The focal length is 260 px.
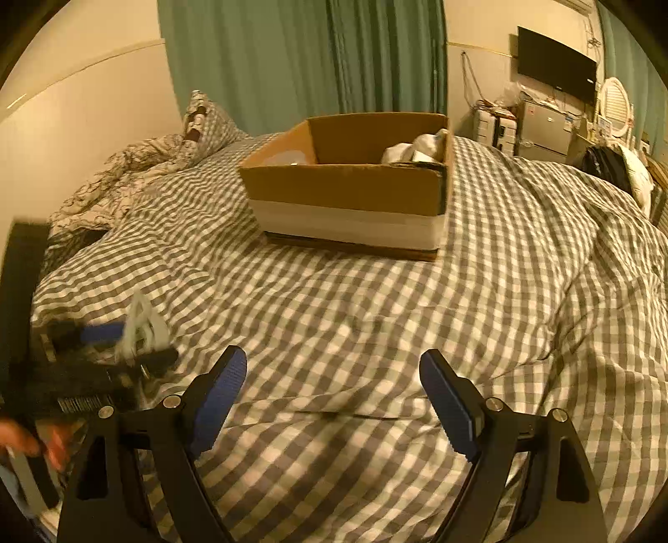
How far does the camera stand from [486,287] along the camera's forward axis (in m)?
0.226

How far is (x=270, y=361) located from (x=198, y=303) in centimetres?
13.4

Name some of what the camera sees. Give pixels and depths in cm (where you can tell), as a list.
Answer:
- checked pillow (209, 121): 57.1 cm
- dark screen (555, 63)
- brown cardboard box (347, 188): 22.0 cm
- crumpled patterned quilt (121, 188): 49.4 cm

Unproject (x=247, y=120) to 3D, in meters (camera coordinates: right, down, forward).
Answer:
(-0.432, -0.803, 1.061)

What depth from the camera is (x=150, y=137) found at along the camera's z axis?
0.593m

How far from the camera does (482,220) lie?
293mm

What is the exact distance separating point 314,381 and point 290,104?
1635 mm

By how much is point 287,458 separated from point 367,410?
61 millimetres

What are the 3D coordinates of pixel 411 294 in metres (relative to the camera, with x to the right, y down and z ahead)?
(0.070, 0.013, 0.227)

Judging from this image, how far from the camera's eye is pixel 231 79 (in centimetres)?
86.6

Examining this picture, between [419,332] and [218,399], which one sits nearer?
[218,399]

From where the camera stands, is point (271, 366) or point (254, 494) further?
point (271, 366)

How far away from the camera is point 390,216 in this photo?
0.227 metres

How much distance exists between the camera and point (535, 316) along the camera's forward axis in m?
0.192

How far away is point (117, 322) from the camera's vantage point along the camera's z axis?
0.179 m

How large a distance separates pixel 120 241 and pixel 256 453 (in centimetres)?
34.7

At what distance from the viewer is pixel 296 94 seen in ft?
4.343
